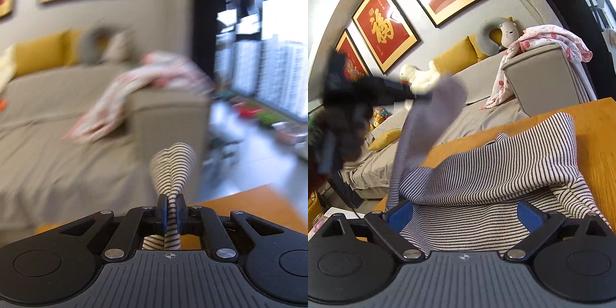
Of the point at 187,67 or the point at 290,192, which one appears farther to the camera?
the point at 290,192

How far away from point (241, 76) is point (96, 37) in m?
2.671

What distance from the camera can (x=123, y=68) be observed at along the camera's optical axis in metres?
1.013

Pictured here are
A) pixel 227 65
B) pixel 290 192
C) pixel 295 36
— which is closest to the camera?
pixel 290 192

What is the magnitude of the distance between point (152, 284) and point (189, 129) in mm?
578

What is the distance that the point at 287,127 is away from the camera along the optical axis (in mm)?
1785

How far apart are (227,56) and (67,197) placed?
11.443 feet

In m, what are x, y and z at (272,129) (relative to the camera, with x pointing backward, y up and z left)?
(-1.977, 0.295, -1.436)

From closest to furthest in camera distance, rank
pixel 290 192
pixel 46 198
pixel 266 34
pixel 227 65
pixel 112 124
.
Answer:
1. pixel 46 198
2. pixel 112 124
3. pixel 290 192
4. pixel 266 34
5. pixel 227 65

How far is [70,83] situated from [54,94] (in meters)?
0.116

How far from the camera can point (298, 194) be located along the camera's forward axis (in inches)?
42.01

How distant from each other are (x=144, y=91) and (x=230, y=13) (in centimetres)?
276.9

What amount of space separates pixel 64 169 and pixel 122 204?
0.233 metres

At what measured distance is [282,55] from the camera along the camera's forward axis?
182.5 centimetres

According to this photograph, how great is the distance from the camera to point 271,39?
188.7cm

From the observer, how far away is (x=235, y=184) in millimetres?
1225

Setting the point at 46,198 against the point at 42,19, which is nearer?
the point at 46,198

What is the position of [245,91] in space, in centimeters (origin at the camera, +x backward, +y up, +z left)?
(-279.9, 106.1, -151.3)

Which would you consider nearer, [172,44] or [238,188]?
[172,44]

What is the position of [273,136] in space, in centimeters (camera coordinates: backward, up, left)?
(-185.4, 20.4, -135.5)

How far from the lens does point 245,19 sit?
2.137 m

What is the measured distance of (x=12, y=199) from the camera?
0.530m

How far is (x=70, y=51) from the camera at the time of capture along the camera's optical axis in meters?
0.987
